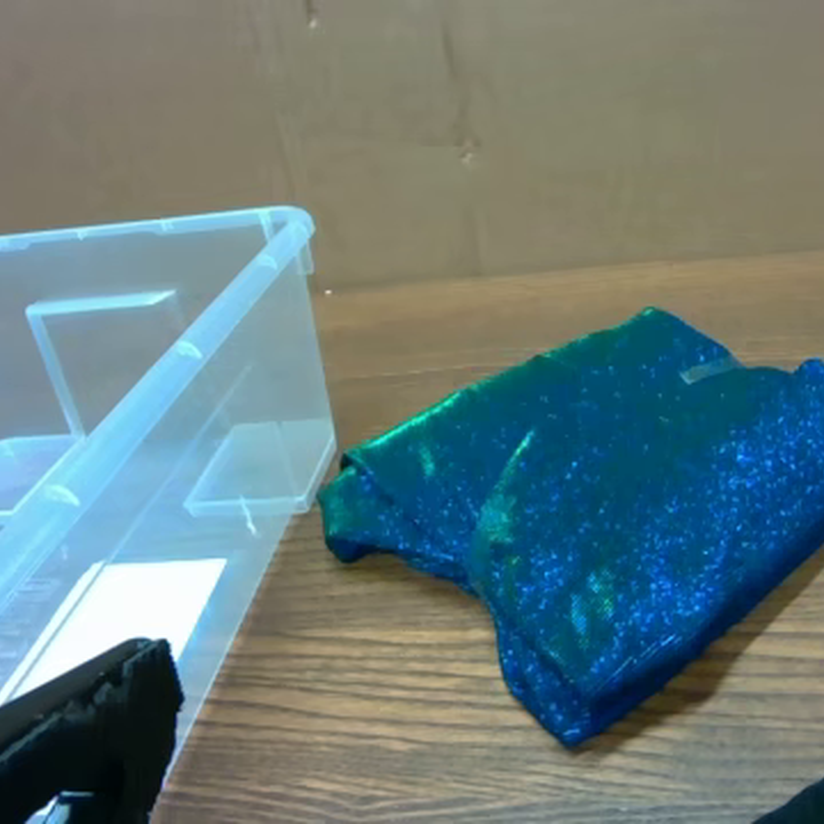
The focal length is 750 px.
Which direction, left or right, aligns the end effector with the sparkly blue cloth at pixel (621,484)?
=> Right.
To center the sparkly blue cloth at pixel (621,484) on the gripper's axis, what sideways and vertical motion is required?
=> Right 1.7 inches / down 3.5 inches.
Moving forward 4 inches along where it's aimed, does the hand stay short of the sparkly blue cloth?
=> Yes.
